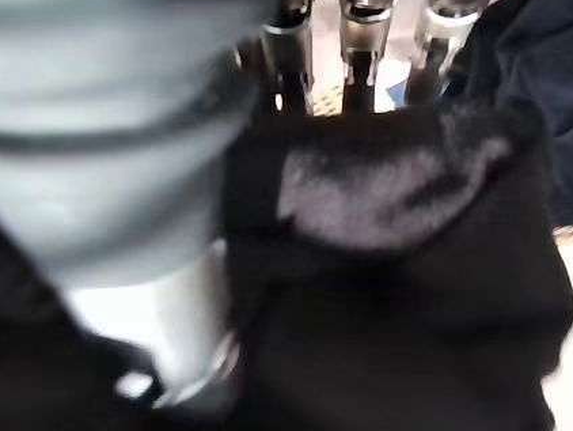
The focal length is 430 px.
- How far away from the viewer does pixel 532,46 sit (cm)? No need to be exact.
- About 19 cm from the camera.
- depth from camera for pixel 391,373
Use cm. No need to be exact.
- Roughly 8 cm.
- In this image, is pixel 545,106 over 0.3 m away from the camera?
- No.
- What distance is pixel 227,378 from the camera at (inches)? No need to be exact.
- Pixel 227,378 sits about 3 in away.
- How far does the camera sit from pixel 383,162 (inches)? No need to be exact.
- Depth: 4 in.
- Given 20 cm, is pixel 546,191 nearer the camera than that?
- Yes.
